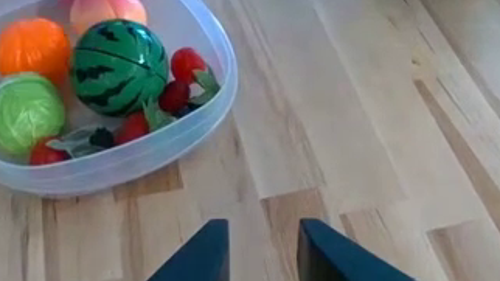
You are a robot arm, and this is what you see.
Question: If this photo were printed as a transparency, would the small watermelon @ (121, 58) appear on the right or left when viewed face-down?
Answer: right

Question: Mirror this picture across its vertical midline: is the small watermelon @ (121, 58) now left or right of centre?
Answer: right

